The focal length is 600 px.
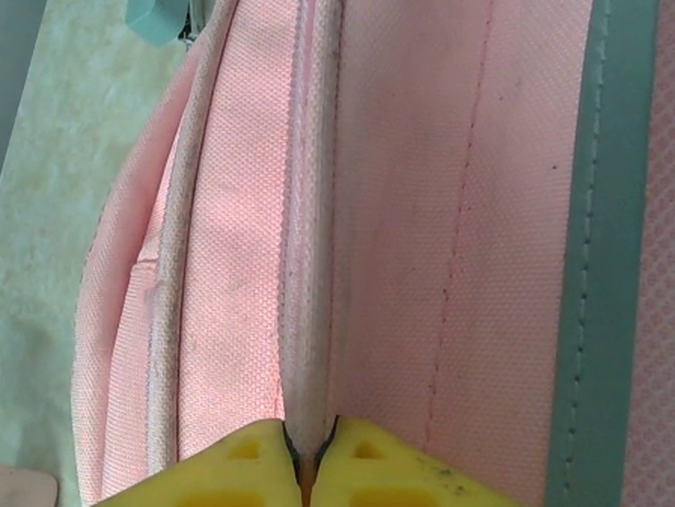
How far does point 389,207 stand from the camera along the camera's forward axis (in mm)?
107

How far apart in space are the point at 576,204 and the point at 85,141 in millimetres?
501

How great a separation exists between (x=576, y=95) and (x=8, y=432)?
0.56 meters

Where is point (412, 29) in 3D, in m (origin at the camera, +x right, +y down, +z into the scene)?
(0.014, -0.042, 0.110)

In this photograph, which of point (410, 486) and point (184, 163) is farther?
point (184, 163)

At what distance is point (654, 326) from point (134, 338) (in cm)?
10.0

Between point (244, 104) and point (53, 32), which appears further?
point (53, 32)

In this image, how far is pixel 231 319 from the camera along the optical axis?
4.46 inches

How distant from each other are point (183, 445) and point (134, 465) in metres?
0.01

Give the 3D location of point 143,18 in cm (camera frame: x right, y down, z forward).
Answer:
(-12.7, -15.4, 37.6)

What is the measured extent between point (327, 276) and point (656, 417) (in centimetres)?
5.7

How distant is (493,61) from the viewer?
0.387 feet

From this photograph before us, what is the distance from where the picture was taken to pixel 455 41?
0.384 ft

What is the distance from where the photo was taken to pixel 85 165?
1.664ft

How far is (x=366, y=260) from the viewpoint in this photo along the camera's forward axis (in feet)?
0.34

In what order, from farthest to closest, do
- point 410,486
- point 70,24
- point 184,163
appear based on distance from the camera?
1. point 70,24
2. point 184,163
3. point 410,486

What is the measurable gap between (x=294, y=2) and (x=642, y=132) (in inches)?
2.64

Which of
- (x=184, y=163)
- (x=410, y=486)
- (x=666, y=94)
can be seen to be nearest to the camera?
(x=410, y=486)

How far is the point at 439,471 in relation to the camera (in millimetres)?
75

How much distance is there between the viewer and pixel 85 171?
1.658 feet

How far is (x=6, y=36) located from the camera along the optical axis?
0.63 metres

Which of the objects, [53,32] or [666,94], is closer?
[666,94]

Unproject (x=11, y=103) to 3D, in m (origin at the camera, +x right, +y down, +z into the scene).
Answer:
(-0.374, -0.172, 0.651)
